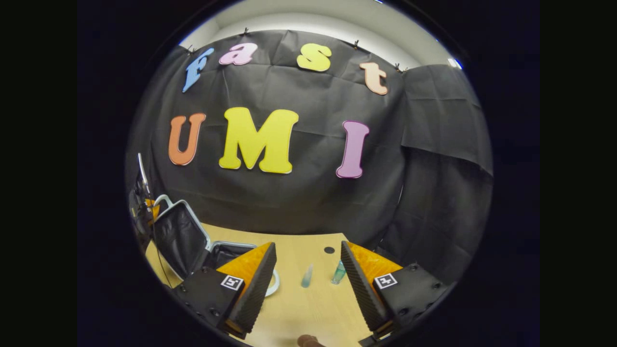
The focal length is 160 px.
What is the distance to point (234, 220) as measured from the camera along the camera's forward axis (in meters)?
0.708

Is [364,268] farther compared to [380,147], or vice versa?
[380,147]

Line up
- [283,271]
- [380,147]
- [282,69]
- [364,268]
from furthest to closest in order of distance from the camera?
[380,147] → [282,69] → [283,271] → [364,268]

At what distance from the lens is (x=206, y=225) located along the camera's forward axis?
26.47 inches

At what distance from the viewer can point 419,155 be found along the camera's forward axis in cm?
78.0

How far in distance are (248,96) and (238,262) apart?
2.527 feet

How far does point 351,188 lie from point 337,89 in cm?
61.1

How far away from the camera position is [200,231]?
1.527 feet

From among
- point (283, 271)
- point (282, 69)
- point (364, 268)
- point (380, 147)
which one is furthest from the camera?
point (380, 147)

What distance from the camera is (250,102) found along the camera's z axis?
24.06 inches

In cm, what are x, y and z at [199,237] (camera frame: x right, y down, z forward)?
(-46.8, 29.1, 45.9)

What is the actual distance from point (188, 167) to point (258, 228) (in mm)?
544

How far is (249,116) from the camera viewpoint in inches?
24.49

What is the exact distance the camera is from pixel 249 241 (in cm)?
64.3

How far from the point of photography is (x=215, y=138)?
2.045ft

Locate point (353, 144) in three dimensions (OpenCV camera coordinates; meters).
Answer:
(0.205, -0.176, 0.695)

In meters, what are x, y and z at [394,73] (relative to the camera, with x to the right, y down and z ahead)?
(0.616, -0.856, 0.722)

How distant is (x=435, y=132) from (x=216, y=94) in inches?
49.73

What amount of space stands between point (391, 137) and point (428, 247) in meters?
0.835

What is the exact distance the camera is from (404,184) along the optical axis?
2.855 ft

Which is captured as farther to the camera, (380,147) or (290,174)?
(380,147)

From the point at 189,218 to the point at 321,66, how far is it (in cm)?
104.5

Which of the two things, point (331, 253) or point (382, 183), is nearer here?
point (331, 253)
